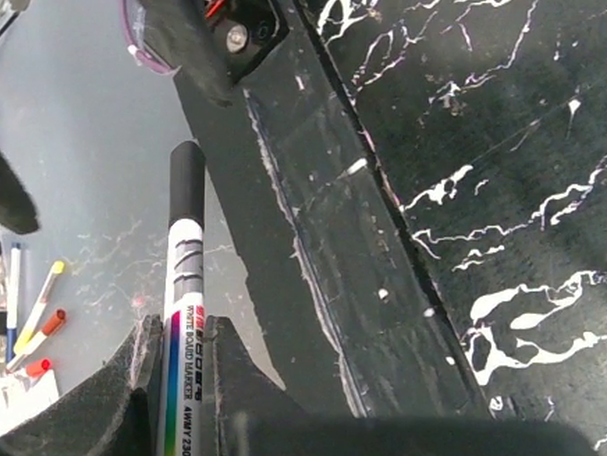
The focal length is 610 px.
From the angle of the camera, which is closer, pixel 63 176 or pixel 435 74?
pixel 435 74

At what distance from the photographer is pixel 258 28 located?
42.6 centimetres

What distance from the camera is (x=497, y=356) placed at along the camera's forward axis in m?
0.30

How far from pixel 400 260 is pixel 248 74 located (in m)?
0.18

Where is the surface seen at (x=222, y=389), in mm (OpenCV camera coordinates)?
(-13, 26, 95)

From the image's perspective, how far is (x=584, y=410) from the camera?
0.28m

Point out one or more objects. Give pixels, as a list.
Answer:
- white board marker (180, 377)

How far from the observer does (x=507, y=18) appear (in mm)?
315

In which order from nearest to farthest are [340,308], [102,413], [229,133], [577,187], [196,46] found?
[102,413]
[196,46]
[577,187]
[340,308]
[229,133]

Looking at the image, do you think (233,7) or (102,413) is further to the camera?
(233,7)

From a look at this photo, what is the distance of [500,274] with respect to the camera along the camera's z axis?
30.6cm

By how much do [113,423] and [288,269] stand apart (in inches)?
12.55

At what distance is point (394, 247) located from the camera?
34.6 cm

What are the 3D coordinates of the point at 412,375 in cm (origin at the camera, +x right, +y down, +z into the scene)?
(5.7, 7.9, 33.2)

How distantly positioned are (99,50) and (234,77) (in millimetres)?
218

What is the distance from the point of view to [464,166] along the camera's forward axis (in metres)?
0.32

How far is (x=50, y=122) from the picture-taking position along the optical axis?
0.64m

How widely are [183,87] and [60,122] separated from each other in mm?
219
